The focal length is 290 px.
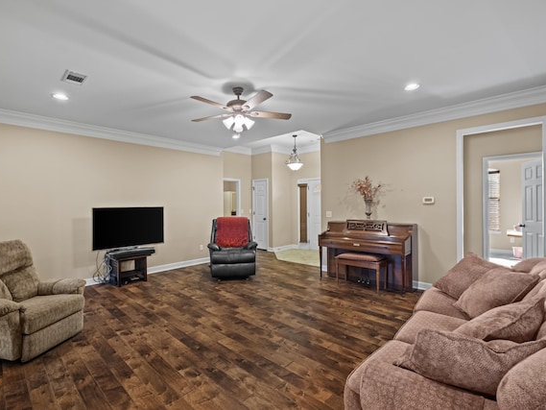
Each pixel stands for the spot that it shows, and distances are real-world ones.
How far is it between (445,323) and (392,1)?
7.36 feet

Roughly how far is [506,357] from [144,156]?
18.8 feet

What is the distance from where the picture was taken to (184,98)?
3590mm

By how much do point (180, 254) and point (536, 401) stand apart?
5824 millimetres

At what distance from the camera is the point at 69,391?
2.03m

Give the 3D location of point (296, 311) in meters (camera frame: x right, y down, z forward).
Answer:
(0.28, 1.31, 3.55)

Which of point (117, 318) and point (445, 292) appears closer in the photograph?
point (445, 292)

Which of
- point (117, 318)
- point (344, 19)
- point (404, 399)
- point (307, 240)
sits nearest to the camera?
point (404, 399)

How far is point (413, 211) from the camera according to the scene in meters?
4.63

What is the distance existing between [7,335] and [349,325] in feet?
10.3

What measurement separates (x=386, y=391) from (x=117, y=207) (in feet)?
16.2

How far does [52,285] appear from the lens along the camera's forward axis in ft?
9.64

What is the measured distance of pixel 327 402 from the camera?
6.34 ft

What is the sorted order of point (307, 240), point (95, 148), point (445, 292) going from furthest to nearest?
1. point (307, 240)
2. point (95, 148)
3. point (445, 292)

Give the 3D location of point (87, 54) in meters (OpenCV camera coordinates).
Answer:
(-1.66, -1.35, 2.51)

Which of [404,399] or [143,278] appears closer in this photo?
[404,399]

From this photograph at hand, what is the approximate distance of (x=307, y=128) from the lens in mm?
5112

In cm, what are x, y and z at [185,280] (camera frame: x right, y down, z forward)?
(-152, 131, 492)

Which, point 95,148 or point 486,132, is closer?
point 486,132

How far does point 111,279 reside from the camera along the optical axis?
473 cm

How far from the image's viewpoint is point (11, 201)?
13.2 feet

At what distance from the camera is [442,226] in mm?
4349

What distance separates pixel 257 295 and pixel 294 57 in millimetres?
3096
